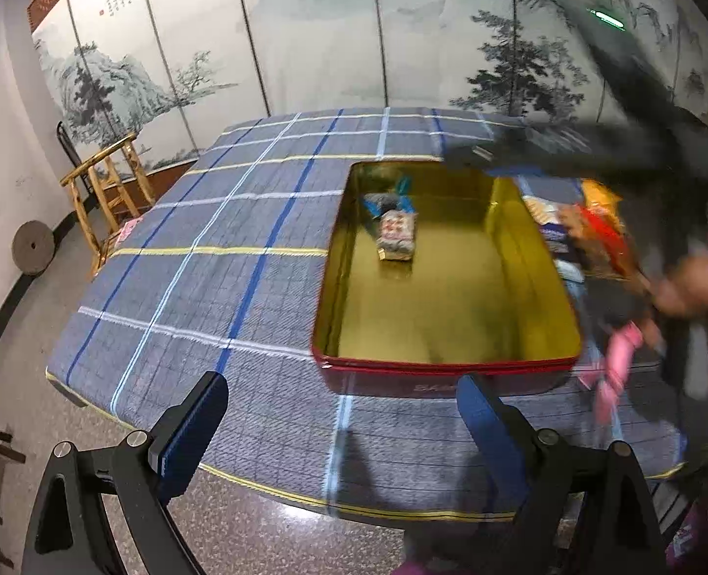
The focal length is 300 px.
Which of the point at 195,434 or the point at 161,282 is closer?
the point at 195,434

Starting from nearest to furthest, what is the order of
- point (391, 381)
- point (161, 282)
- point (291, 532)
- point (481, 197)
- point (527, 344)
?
point (391, 381)
point (527, 344)
point (161, 282)
point (481, 197)
point (291, 532)

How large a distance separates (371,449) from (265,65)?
130.1 centimetres

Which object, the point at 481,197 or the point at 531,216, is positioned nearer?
the point at 531,216

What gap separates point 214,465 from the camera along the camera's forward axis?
171 millimetres

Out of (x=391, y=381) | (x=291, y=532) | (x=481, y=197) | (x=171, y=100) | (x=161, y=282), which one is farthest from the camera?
(x=171, y=100)

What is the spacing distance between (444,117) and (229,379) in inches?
24.06

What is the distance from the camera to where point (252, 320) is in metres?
0.25

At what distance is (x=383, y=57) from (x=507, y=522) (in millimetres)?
1249

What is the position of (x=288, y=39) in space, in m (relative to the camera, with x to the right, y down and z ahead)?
(-0.236, -0.945, 0.843)

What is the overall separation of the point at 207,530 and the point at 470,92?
1.69 meters

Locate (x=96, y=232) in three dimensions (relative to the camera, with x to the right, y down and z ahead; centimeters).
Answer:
(-197.2, -43.5, 167.1)

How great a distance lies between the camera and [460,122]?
1.699ft

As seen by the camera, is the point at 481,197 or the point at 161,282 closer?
the point at 161,282

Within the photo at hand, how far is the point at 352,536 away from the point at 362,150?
840mm

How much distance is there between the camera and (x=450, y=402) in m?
0.19

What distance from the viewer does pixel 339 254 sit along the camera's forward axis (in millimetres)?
255

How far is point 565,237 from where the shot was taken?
0.26 metres

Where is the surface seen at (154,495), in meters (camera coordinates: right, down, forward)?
(-0.046, 0.048, 0.046)

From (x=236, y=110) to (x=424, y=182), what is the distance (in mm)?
1187

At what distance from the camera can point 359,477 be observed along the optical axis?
162 mm

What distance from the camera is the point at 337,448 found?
0.578 ft

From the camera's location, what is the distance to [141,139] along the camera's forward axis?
1.22m
